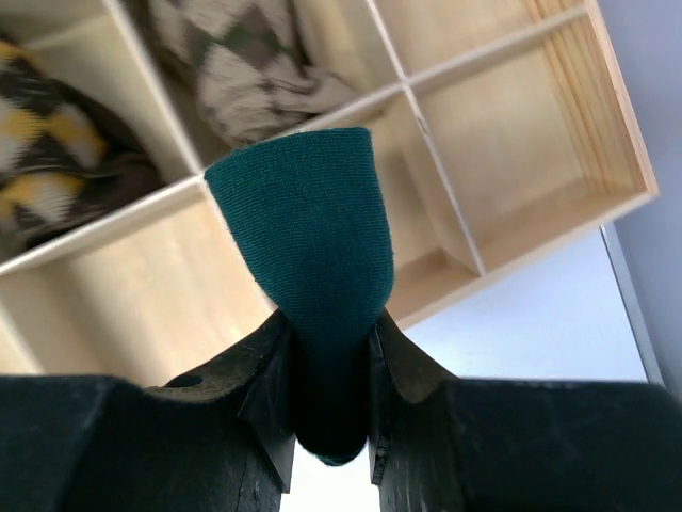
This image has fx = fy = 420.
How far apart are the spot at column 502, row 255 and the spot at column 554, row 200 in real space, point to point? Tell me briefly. 0.070m
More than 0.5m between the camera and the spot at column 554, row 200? No.
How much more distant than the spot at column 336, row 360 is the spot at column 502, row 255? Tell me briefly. The spot at column 502, row 255 sits 0.127m further back.
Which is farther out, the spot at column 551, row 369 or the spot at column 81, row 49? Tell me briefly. Looks like the spot at column 551, row 369.
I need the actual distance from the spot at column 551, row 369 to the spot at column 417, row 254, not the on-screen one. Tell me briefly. The distance is about 0.131m.
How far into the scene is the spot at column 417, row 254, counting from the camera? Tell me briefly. Roughly 0.264m.
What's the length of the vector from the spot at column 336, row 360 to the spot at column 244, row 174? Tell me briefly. About 0.054m.
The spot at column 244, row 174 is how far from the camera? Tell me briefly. That's 0.107m.
